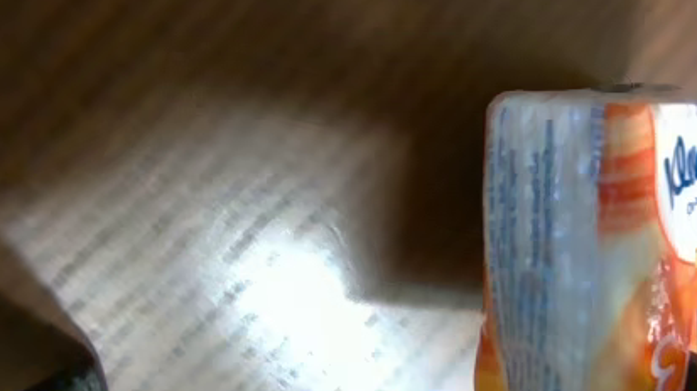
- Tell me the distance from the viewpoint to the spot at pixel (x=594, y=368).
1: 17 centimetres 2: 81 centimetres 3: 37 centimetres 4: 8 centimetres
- 4
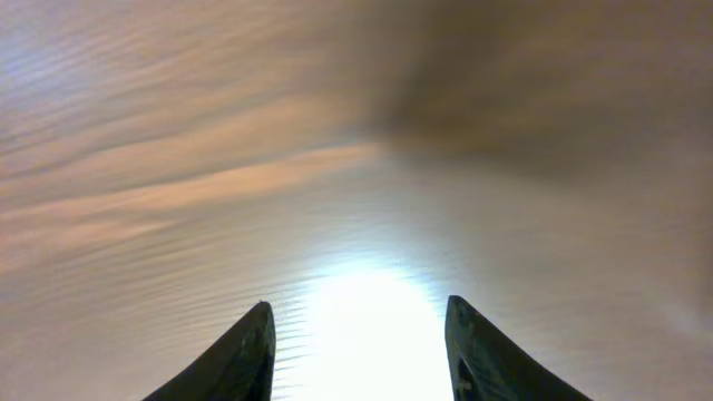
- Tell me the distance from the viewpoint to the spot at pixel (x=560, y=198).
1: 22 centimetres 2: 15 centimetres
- 2
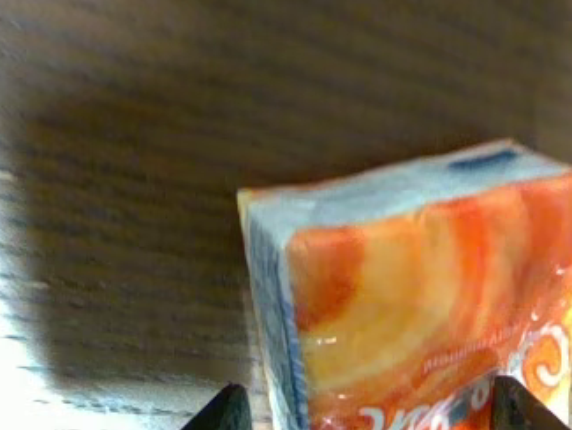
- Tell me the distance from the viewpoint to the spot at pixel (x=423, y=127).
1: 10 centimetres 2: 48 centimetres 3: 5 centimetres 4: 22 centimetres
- 1
